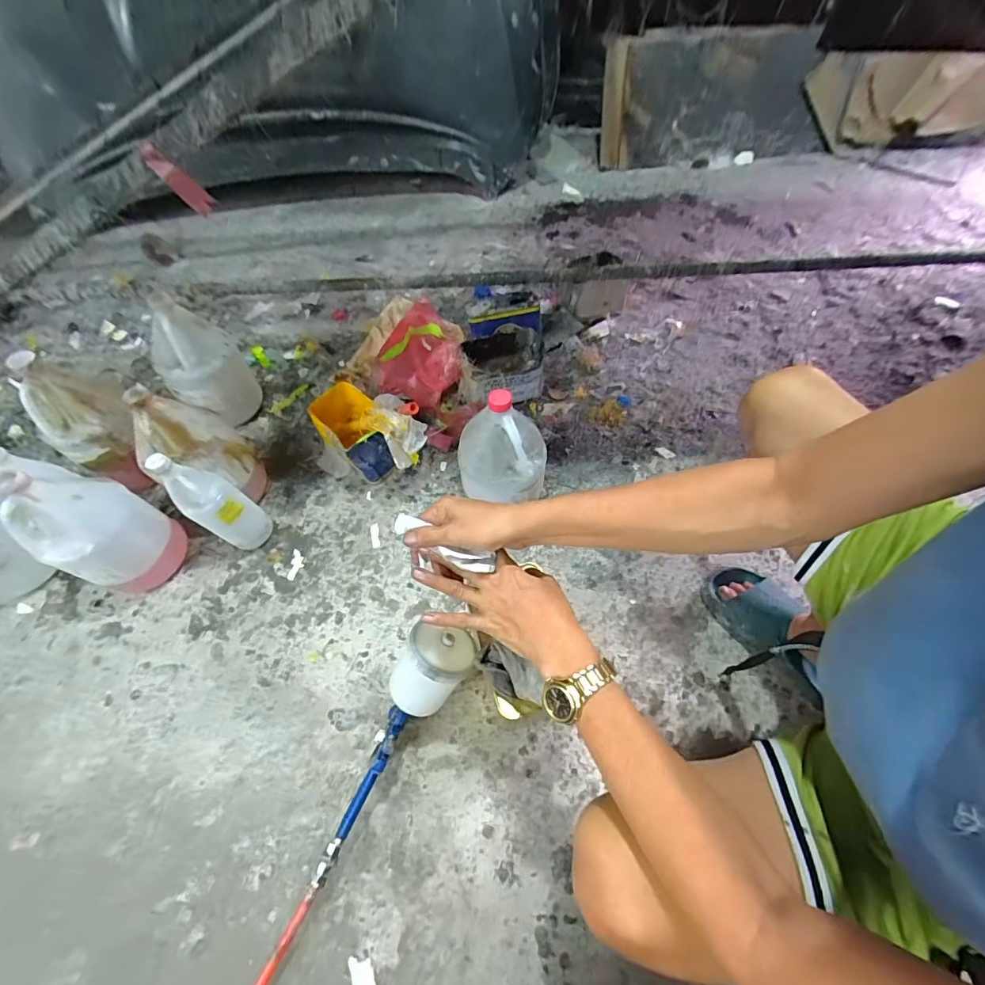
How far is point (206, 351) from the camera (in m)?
0.869
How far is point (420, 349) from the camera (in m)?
0.988
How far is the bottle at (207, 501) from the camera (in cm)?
79.1
